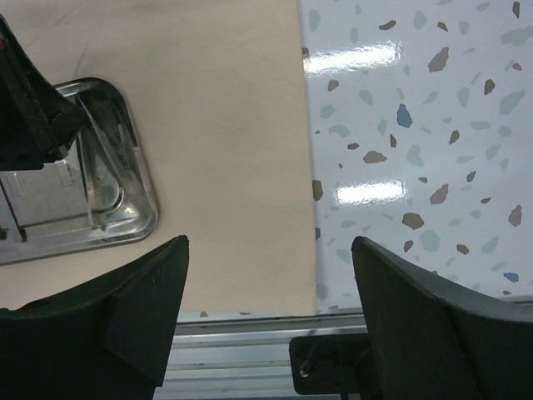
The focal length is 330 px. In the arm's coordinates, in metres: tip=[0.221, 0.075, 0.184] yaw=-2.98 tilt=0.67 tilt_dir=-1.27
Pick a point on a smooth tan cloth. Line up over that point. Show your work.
Smooth tan cloth: pixel (208, 74)
Where the gripper would land: (292, 186)
Offset right in the picture ~ -0.077 m
Offset up in the picture ~ 0.103 m
Picture right, in the arm's axes = (cos(yaw), sin(yaw)) = (cos(-2.98), sin(-2.98)) = (-0.987, -0.161)
Picture up, in the arm's axes = (-sin(yaw), cos(yaw)) = (0.161, -0.987)
Move = offset right * picture right + offset up * picture up = -0.077 * (-0.987, -0.161) + 0.103 * (0.161, -0.987) = (0.093, -0.089) m
Goal = tip + move = (0.221, 0.075) + (0.093, -0.089) = (0.314, -0.014) m
Length of the move = sqrt(0.093**2 + (-0.089)**2) = 0.129 m
Lined up to begin with (within 0.02 m)? 0.129 >= 0.02, so no
